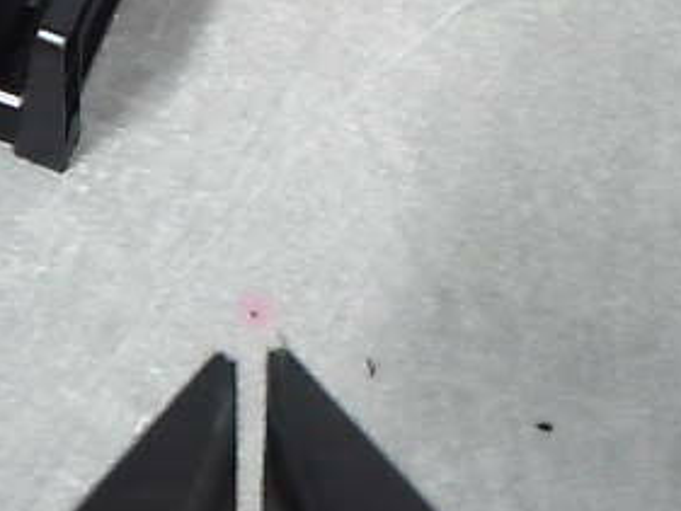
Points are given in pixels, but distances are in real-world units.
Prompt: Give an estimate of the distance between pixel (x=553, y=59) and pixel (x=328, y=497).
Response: approx. 0.302 m

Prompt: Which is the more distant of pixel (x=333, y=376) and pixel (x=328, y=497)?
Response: pixel (x=333, y=376)

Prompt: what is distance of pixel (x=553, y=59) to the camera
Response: approx. 0.371 m

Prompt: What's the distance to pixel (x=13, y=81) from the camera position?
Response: approx. 0.301 m

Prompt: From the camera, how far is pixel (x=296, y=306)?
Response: approx. 0.324 m

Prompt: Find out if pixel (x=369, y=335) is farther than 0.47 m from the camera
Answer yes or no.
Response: no

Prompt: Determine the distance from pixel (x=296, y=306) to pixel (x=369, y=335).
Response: approx. 0.023 m

